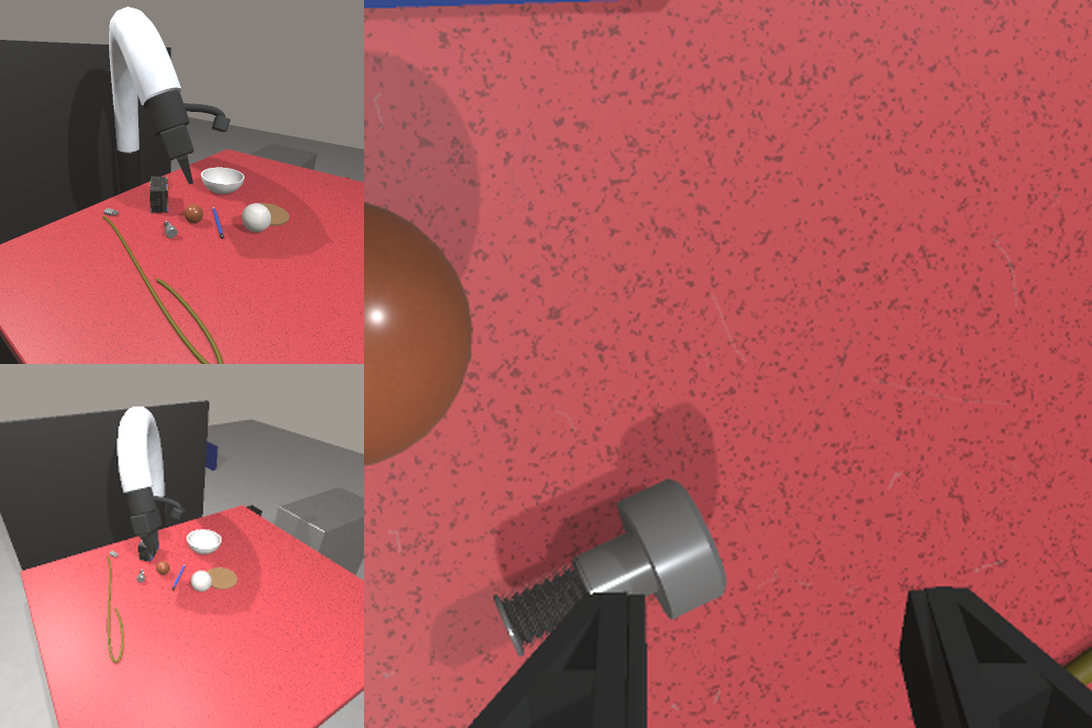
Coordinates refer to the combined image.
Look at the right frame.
Query: Give me the depth of the bolt at pixel (629,563).
Result: about 19.8 centimetres
Query: How far from the bolt at pixel (629,563) is point (502,605)?
Result: about 2.3 centimetres
Query: between point (471,150) and point (1029,570) which is further from camera
Result: point (1029,570)
Query: How far does point (502,605) lie from the point of view of this shot?
Result: about 19.5 centimetres
Query: Estimate how far point (1044,15) lies from point (608,352) in the physical scene.
Result: about 10.3 centimetres
